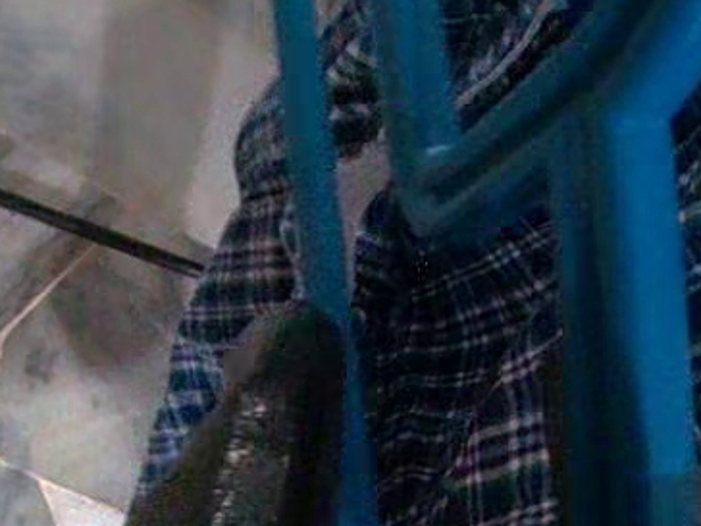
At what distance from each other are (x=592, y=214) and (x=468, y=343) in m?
0.140

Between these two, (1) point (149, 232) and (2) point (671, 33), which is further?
(1) point (149, 232)

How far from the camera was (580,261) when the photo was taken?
6.5 cm

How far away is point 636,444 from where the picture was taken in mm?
62

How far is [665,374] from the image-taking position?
0.062 meters

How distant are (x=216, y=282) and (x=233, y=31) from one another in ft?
2.685

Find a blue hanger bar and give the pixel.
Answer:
(322, 245)

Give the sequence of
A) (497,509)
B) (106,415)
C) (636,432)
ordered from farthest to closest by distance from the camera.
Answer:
(106,415) → (497,509) → (636,432)

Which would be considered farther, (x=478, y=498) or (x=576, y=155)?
(x=478, y=498)

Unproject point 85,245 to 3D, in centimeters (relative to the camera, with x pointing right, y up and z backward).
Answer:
(-27.7, 1.7, -83.2)

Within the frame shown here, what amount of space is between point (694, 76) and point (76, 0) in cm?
98.4

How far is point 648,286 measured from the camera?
0.062 m

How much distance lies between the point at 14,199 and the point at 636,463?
844 millimetres

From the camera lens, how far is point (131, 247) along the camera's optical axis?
2.761ft

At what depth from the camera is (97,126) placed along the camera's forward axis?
2.921 ft

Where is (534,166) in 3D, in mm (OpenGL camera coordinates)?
(18, 9, -74)

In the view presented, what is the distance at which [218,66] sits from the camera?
99.1 centimetres

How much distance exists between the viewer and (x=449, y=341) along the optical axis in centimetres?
20.7
